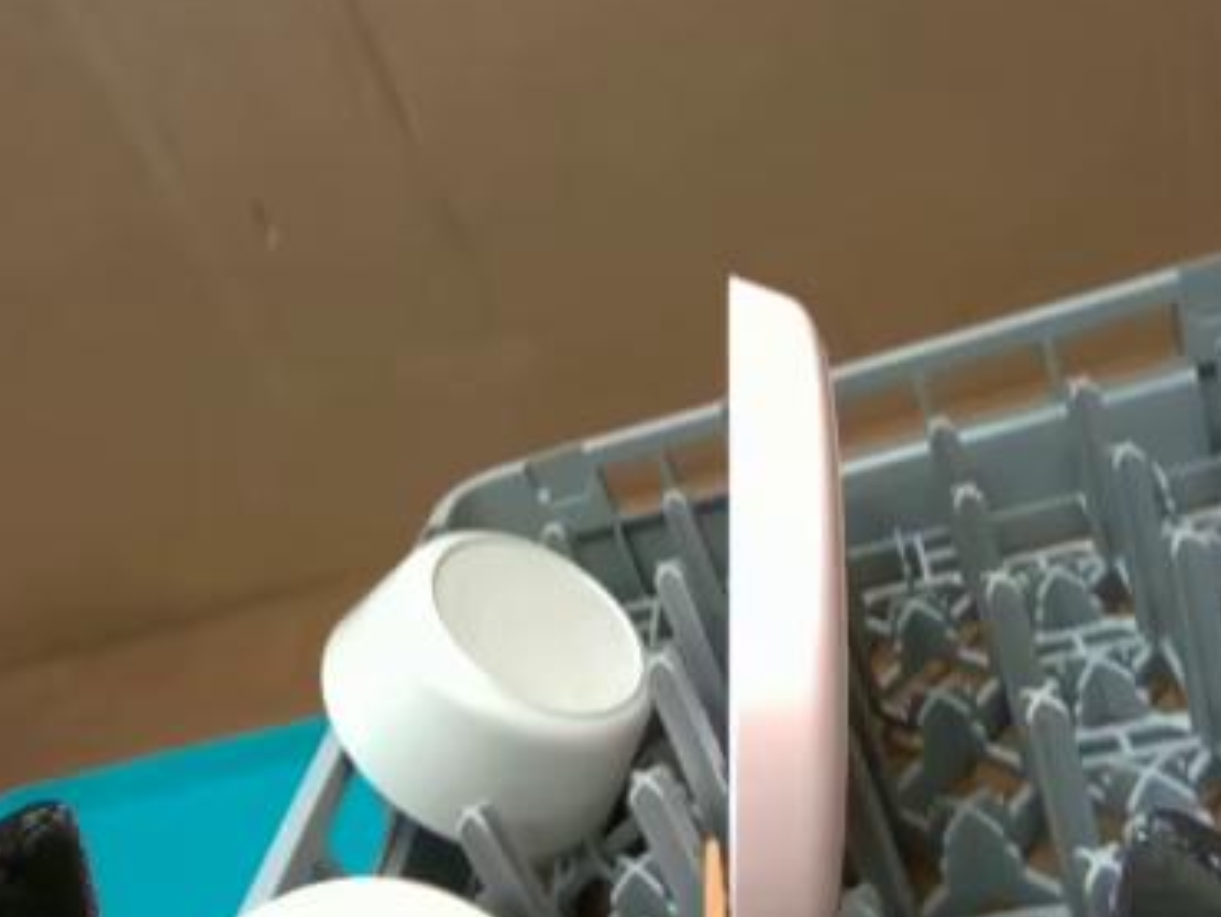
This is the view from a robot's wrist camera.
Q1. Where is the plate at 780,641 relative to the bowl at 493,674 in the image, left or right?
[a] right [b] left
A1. a

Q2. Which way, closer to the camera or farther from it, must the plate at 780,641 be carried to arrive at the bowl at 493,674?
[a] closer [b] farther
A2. b

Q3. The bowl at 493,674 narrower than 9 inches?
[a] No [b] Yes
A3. b

